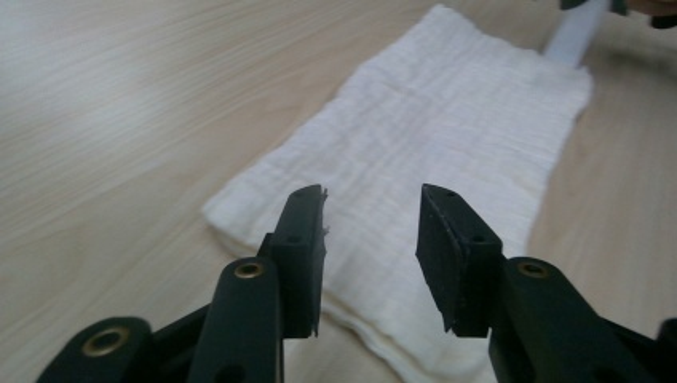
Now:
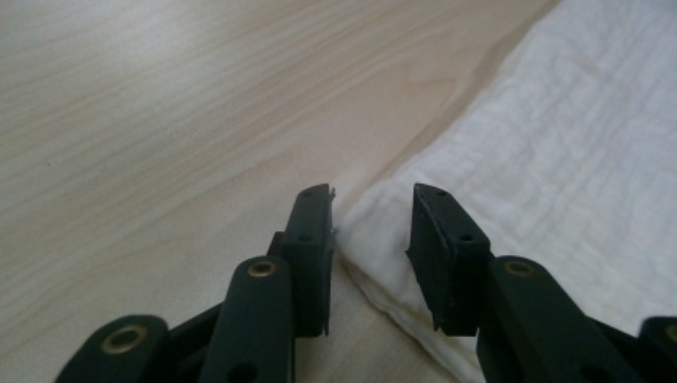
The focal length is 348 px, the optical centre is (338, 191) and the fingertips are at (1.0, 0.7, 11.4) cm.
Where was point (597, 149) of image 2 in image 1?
[401, 139]
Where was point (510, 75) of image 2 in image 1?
[338, 97]
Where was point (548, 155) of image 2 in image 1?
[360, 144]
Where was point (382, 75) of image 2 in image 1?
[243, 108]
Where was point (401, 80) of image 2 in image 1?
[259, 110]
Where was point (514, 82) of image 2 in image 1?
[339, 100]
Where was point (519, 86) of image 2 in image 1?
[341, 102]
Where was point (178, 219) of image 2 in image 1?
[68, 218]
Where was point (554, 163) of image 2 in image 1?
[365, 148]
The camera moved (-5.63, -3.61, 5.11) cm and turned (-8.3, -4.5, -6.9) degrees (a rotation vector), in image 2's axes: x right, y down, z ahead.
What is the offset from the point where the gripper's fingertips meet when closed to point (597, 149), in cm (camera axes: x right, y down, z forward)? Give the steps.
Same point in image 1: (401, 139)
Lens distortion: small
Corrected for the turn = (401, 139) rotated by (8.3, 4.5, 6.9) degrees = (441, 95)
Shift in x = 441 - 597 = -156 px
Pixels from centre = 441 - 338 = 103 px
Depth = (focal length * move right - pixels from centre * move ahead) / shift = (348 * (-5.63) - 103 * 5.11) / (-156) = (-1959.24 - 526.33) / (-156) = -2485.57 / (-156) = 15.9 cm
Right of the camera ≈ 12.0 cm
Down from the camera ≈ -2.0 cm
Offset = (right, down, depth) - fingertips = (12.0, -2.0, 15.9) - (1.0, 0.7, 11.4) = (11.0, -2.7, 4.5) cm
Between the fingers? no
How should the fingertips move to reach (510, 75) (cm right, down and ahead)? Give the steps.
Same point in image 1: (338, 97)
Lens distortion: small
Corrected for the turn = (338, 97) rotated by (8.3, 4.5, 6.9) degrees = (381, 42)
Shift in x = 381 - 510 = -129 px
Pixels from centre = 381 - 338 = 43 px
Depth = (focal length * move right - pixels from centre * move ahead) / shift = (348 * (-5.63) - 43 * 5.11) / (-129) = (-1959.24 - 219.73) / (-129) = -2178.97 / (-129) = 16.9 cm
Right of the camera = (x - centre x) * depth / focal length = (510 - 338) * 16.9 / 348 = 8.4 cm
Down from the camera = (y - centre y) * depth / focal length = (75 - 191) * 16.9 / 348 = -5.6 cm
Offset = (right, down, depth) - fingertips = (8.4, -5.6, 16.9) - (1.0, 0.7, 11.4) = (7.4, -6.3, 5.5) cm
Between the fingers? no
